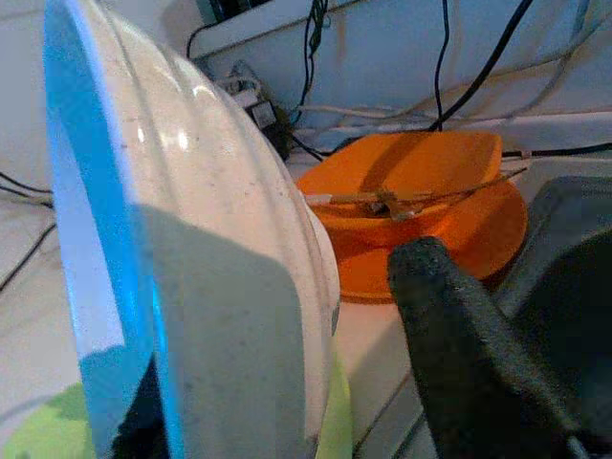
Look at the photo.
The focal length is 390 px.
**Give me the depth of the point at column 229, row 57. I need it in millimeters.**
Estimated at 694 mm.

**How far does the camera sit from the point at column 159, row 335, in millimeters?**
The point at column 159, row 335 sits about 56 mm away.

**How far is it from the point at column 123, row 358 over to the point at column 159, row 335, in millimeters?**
Looks like 147 mm.

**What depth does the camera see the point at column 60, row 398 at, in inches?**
The point at column 60, row 398 sits about 12.4 in away.

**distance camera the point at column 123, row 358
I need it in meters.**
0.180 m.

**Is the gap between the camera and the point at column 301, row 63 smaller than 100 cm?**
Yes.

